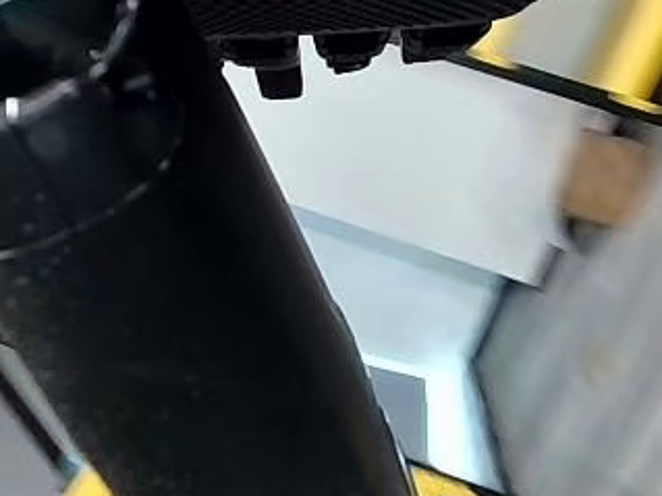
**Q: distance between the surface at <256, 9> and the surface at <67, 395>?**
approximately 5 centimetres

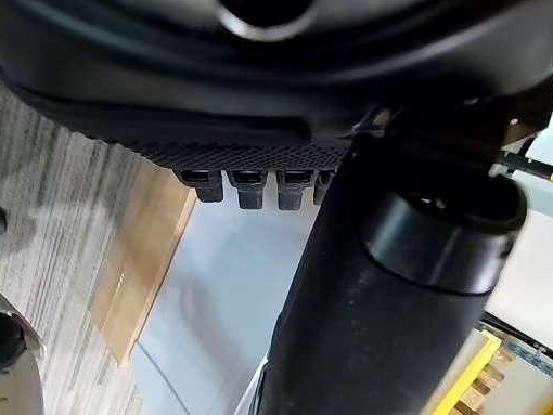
**Q: distance between the surface at <84, 140> and the surface at <18, 129>?**
approximately 9 centimetres

